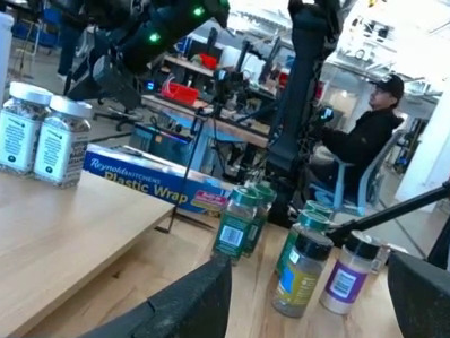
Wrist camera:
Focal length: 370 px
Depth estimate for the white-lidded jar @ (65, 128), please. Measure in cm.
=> 43.0 centimetres.
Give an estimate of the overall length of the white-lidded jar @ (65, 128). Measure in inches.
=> 4.1 inches.
